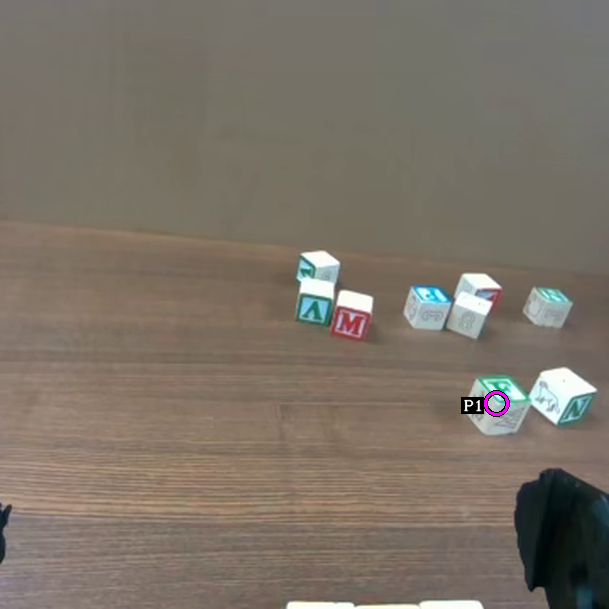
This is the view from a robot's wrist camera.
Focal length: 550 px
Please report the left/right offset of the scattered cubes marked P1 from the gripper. 15.8 centimetres to the right
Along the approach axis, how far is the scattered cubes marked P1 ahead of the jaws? 24.0 centimetres
